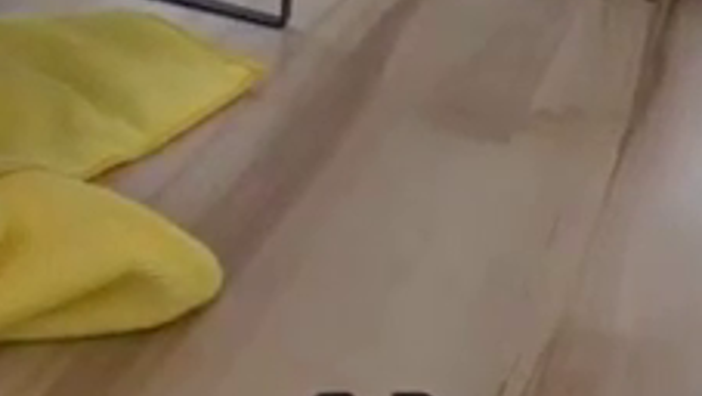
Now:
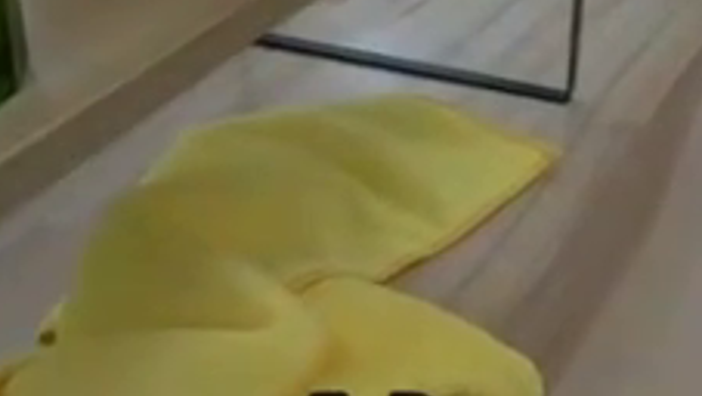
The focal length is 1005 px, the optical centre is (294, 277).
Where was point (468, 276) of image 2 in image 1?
[170, 180]
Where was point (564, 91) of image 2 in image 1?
[279, 17]
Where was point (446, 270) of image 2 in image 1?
[150, 173]
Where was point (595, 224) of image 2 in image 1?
[293, 136]
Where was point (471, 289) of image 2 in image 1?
[171, 191]
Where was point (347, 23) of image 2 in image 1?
out of view
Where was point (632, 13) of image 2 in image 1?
out of view
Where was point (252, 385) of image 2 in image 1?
out of view
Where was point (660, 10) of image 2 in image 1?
out of view
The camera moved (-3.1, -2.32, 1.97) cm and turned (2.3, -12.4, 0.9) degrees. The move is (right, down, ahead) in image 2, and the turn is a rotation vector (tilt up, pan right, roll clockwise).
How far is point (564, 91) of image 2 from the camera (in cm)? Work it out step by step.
In image 1: (279, 17)
Lens distortion: small
Without the rotation = (279, 17) rotated by (-2.3, 12.4, -0.9) degrees = (495, 54)
Disparity in x = 495 − 564 = -69 px
Pixels from centre = 495 − 294 = 201 px
Depth = (focal length × move right − pixels from centre × move ahead) / disparity = (1005 × (-3.1) − 201 × 1.97) / (-69) = (-3115.5 − 395.97) / (-69) = -3511.47 / (-69) = 50.9 cm
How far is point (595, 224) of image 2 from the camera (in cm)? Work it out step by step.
In image 1: (293, 136)
Lens distortion: small
Without the rotation = (293, 136) rotated by (-2.3, 12.4, -0.9) degrees = (511, 173)
Disparity in x = 511 − 595 = -84 px
Pixels from centre = 511 − 294 = 217 px
Depth = (focal length × move right − pixels from centre × move ahead) / disparity = (1005 × (-3.1) − 217 × 1.97) / (-84) = (-3115.5 − 427.49) / (-84) = -3542.99 / (-84) = 42.2 cm
